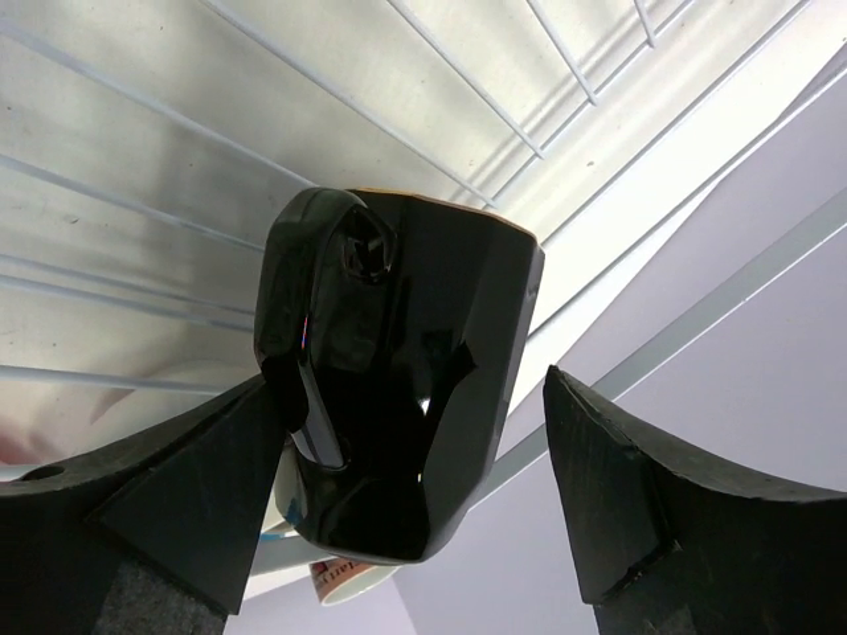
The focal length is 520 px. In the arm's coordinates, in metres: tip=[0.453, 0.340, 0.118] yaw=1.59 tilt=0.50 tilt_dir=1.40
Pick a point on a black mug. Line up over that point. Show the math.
Black mug: at (397, 304)
Spot straight below the gripper: (415, 379)
Gap right in the image ≈ 0.002 m
Gap up in the image ≈ 0.016 m
Image right, in the arm's axes = (cos(yaw), sin(yaw)) = (cos(1.59), sin(1.59)) = (-0.019, 1.000)
Image up, in the arm's axes = (-sin(yaw), cos(yaw)) = (-1.000, -0.019)
Move = gap right · image right + gap up · image up = 0.002 · (-0.019, 1.000) + 0.016 · (-1.000, -0.019) = (-0.016, 0.002) m
Goal = tip + move = (0.453, 0.340) + (-0.016, 0.002) = (0.437, 0.342) m
Length of the move = √((-0.016)² + 0.002²) = 0.016 m
Lined up before the move (within 0.02 m)? 0.016 < 0.02, so yes
